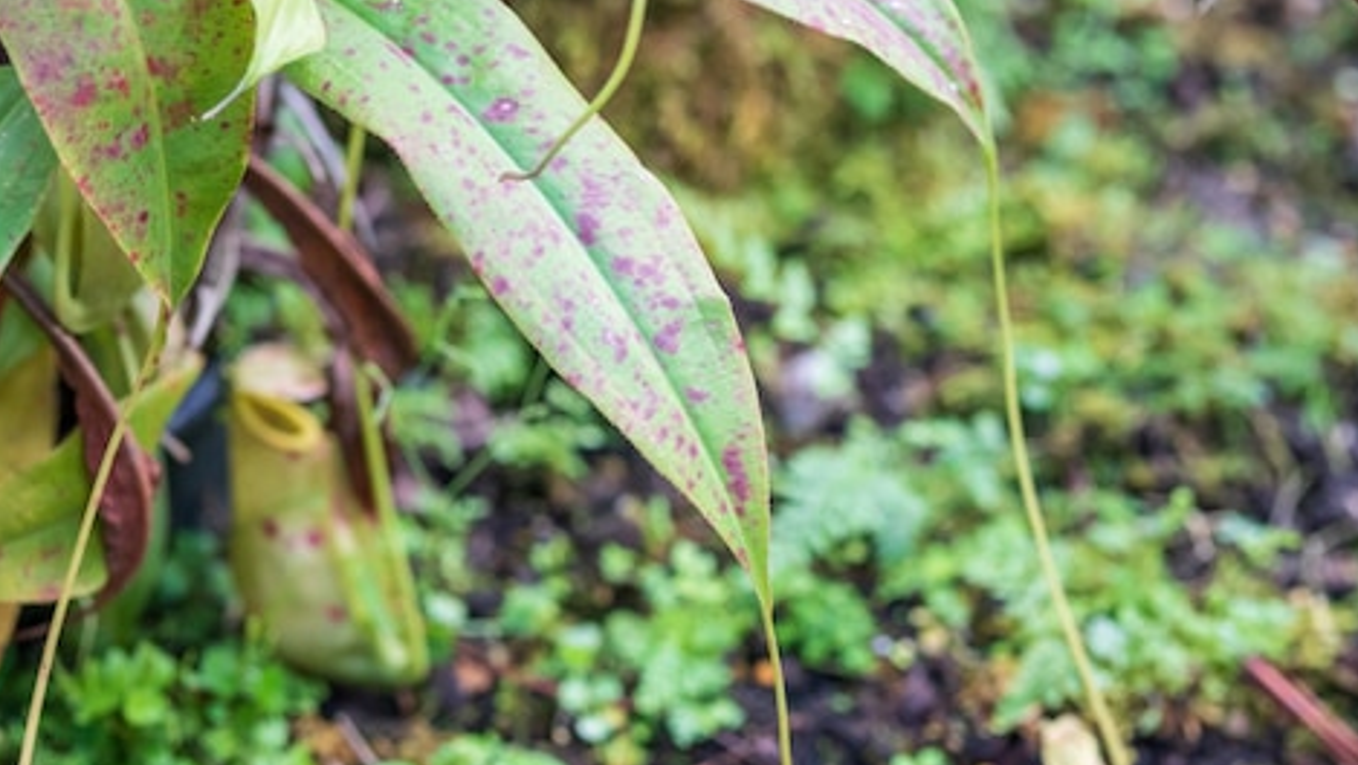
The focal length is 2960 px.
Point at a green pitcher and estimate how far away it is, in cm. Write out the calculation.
Location: (317, 534)
Endpoints: (247, 352), (372, 685)
Apparent span = sqrt((372 - 247)^2 + (685 - 352)^2) = 356 px
Physical span: about 10.7 cm
Distance from the camera = focal length * physical span / apparent span = 2960 * 10.7 / 356 = 89.0 cm
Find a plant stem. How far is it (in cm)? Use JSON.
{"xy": [1040, 523], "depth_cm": 78.6}
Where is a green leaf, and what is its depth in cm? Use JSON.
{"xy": [554, 221], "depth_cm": 70.5}
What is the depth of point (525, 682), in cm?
93.6
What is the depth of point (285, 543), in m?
0.884
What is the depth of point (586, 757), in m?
0.912
